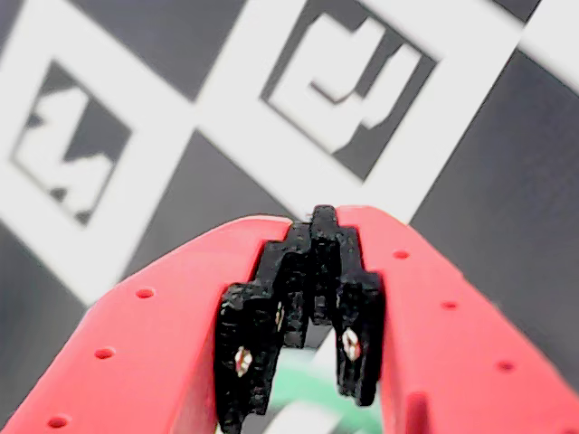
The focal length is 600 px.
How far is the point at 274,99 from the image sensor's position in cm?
21.7

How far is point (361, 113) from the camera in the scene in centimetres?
20.2
